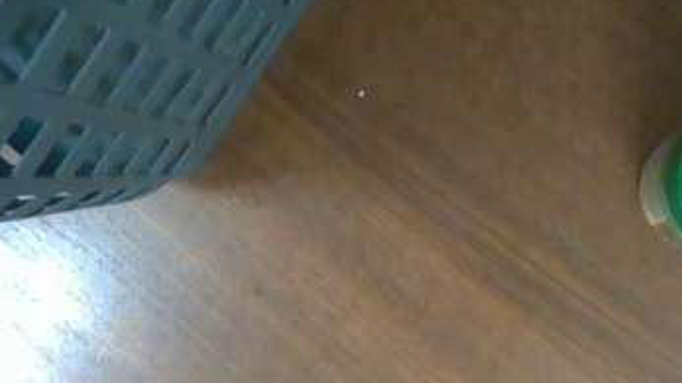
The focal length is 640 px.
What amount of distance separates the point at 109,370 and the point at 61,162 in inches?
7.78

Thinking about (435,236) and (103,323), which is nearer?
(435,236)

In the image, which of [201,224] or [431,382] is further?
[201,224]

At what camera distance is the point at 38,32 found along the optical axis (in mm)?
204

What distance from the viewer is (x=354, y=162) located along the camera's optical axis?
0.368m

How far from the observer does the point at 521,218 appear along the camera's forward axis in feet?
1.114

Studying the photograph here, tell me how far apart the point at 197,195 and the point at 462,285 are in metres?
0.165

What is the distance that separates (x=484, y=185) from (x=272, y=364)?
16.1 cm

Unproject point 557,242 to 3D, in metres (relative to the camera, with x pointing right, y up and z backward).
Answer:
(0.117, -0.027, -0.333)

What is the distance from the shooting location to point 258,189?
0.383 metres

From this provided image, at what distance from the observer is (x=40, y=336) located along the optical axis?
1.370ft

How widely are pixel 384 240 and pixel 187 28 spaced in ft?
0.516

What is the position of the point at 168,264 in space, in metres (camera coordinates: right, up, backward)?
(-0.102, -0.044, -0.396)

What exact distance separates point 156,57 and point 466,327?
206 millimetres

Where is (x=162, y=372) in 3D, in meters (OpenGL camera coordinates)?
(-0.107, -0.110, -0.394)

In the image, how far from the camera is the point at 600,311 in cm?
32.5

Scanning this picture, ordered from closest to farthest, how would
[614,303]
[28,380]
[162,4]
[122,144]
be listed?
[162,4]
[122,144]
[614,303]
[28,380]

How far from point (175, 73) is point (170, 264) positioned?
0.155 metres

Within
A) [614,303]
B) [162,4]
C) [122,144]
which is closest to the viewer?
[162,4]

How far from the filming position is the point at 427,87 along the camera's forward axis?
1.176 ft

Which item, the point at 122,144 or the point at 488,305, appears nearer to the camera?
the point at 122,144

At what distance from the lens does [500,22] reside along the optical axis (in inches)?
13.75

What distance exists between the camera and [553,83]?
0.339 metres
